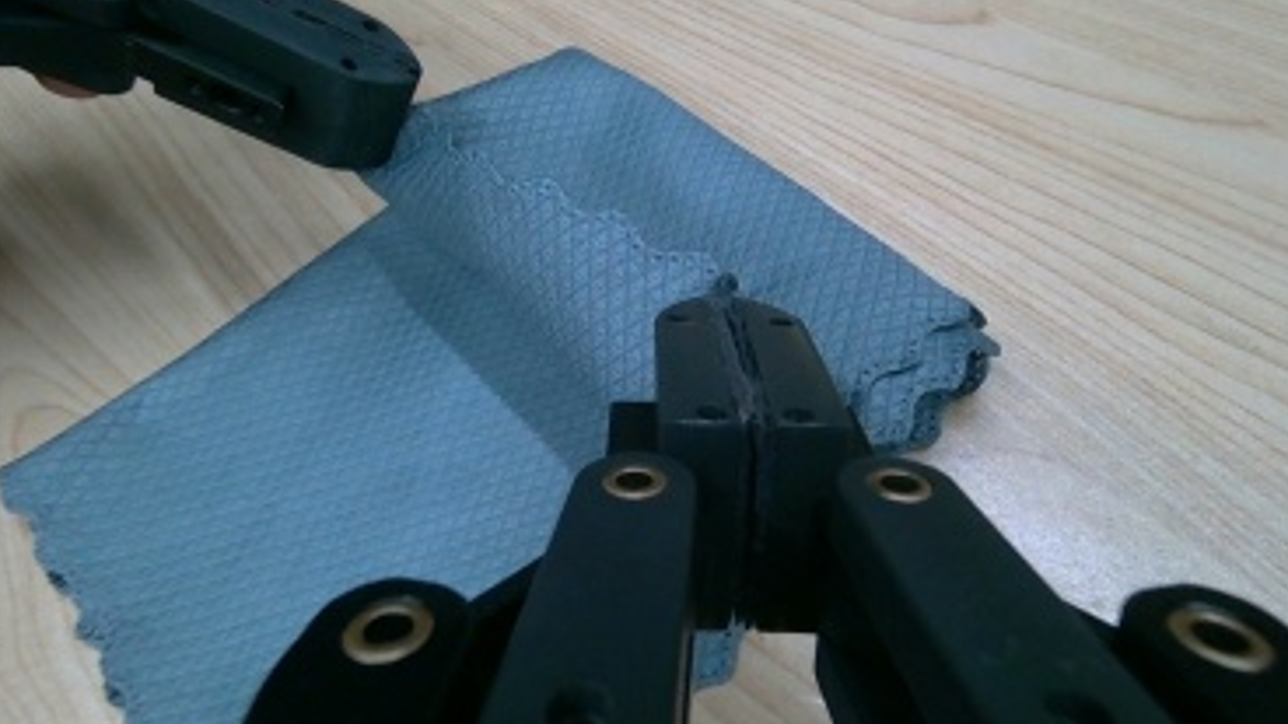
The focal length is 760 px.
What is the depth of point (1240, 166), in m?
0.157
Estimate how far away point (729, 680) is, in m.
0.118
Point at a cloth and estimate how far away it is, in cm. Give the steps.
Pixel: (355, 449)
Opposite edges: (41, 553), (825, 206)
Apparent size = √((825 - 41)² + (553 - 206)²) = 857 px
True size ≈ 16.0 cm
Depth = focal length · true size / apparent size = 760 · 16.0 / 857 = 14.2 cm
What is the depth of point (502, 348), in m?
0.138
